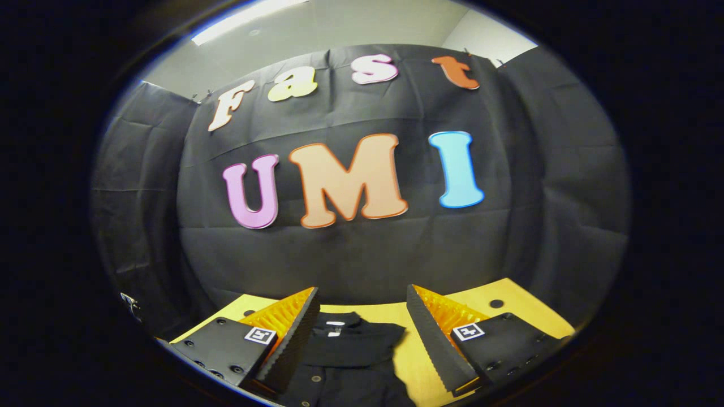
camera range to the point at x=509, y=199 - 0.555 meters
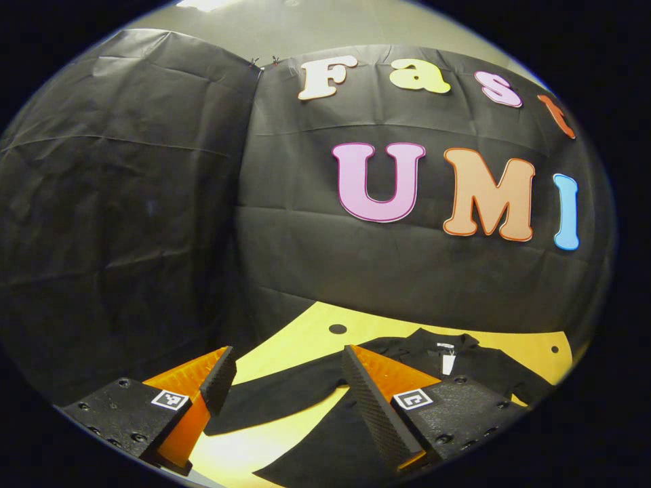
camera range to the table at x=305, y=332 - 0.531 meters
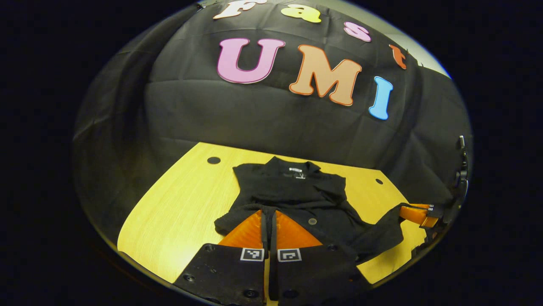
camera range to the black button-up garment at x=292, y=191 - 0.355 meters
